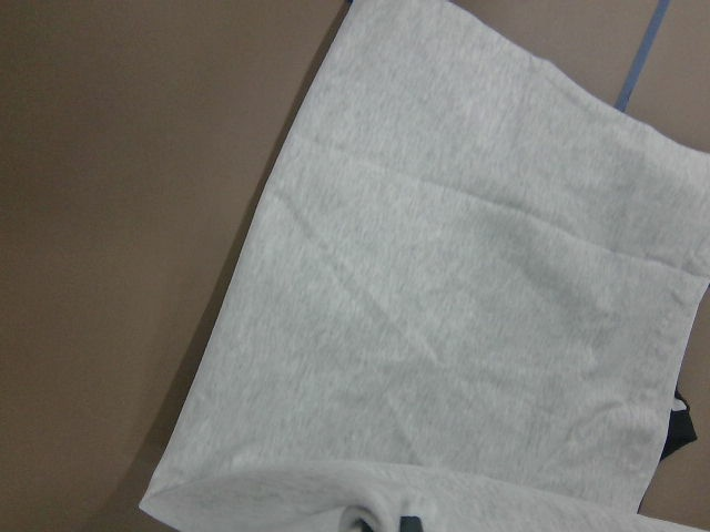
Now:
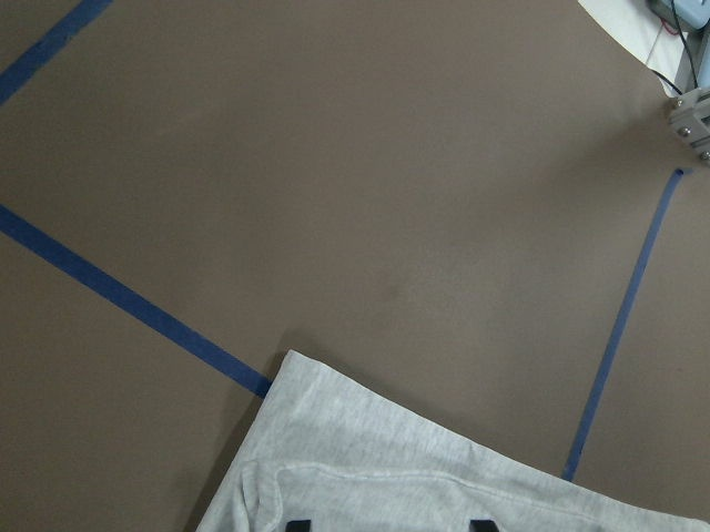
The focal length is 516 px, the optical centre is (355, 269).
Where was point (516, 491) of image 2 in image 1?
[569, 111]
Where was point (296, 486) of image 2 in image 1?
[384, 72]
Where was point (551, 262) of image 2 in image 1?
out of view
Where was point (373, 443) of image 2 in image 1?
[445, 48]
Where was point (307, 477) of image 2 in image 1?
[392, 67]
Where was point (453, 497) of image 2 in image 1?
[514, 105]
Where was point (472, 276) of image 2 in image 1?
out of view
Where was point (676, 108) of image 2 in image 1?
out of view
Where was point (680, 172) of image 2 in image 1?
out of view
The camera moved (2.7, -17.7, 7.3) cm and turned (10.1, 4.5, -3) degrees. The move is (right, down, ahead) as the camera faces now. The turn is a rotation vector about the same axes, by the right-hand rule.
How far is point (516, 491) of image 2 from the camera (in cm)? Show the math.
Match in image 1: (569, 111)
Lens distortion: small
With the camera's turn undone = (569, 111) rotated by (-10.1, -4.5, 3) degrees = (522, 219)
Shift in y = 219 − 491 = -272 px
Pixels from centre = 219 − 269 = -50 px
Depth = (focal length × move down − pixels from centre × move ahead) / shift = (516 × (-17.7) − (-50) × 7.3) / (-272) = (-9133.2 − (-365)) / (-272) = -8768.2 / (-272) = 32.2 cm
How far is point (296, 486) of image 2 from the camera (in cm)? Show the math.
Match in image 1: (384, 72)
Lens distortion: small
With the camera's turn undone = (384, 72) rotated by (-10.1, -4.5, 3) degrees = (350, 172)
Shift in y = 172 − 486 = -314 px
Pixels from centre = 172 − 269 = -97 px
Depth = (focal length × move down − pixels from centre × move ahead) / shift = (516 × (-17.7) − (-97) × 7.3) / (-314) = (-9133.2 − (-708.1)) / (-314) = -8425.1 / (-314) = 26.8 cm
